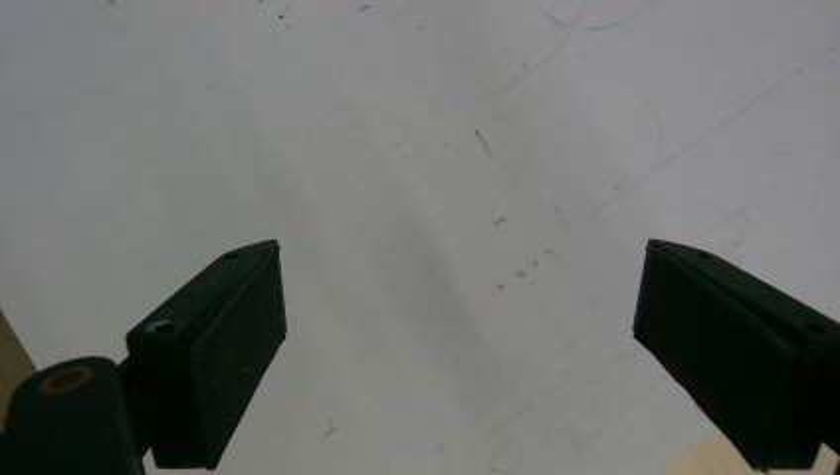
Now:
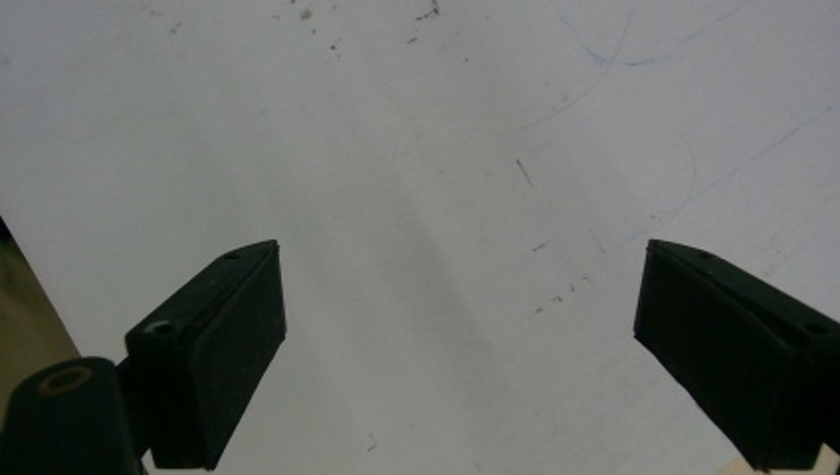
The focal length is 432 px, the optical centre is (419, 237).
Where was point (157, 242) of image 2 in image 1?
[101, 224]
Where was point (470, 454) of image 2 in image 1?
[432, 436]
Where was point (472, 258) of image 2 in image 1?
[430, 233]
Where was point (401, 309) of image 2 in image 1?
[357, 288]
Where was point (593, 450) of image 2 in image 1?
[559, 429]
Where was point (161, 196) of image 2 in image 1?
[104, 177]
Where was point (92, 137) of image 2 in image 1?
[27, 116]
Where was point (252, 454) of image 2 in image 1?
hidden
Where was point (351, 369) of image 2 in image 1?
[307, 351]
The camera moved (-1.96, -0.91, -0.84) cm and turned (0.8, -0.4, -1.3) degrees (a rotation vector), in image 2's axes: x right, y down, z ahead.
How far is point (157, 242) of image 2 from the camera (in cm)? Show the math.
Same point in image 1: (101, 224)
Lens distortion: small
Corrected for the turn = (101, 224) rotated by (-0.8, 0.4, 1.3) degrees = (106, 223)
Parallax in x = 106 - 157 = -51 px
Pixels from centre = 106 - 419 = -313 px
Depth = (focal length * move right - pixels from centre * move ahead) / parallax = (432 * (-1.96) - (-313) * (-0.84)) / (-51) = (-846.72 - 262.92) / (-51) = -1109.64 / (-51) = 21.8 cm
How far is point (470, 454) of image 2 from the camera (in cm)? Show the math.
Same point in image 1: (432, 436)
Lens distortion: small
Corrected for the turn = (432, 436) rotated by (-0.8, 0.4, 1.3) degrees = (430, 444)
Parallax in x = 430 - 470 = -40 px
Pixels from centre = 430 - 419 = 11 px
Depth = (focal length * move right - pixels from centre * move ahead) / parallax = (432 * (-1.96) - 11 * (-0.84)) / (-40) = (-846.72 - (-9.24)) / (-40) = -837.48 / (-40) = 20.9 cm
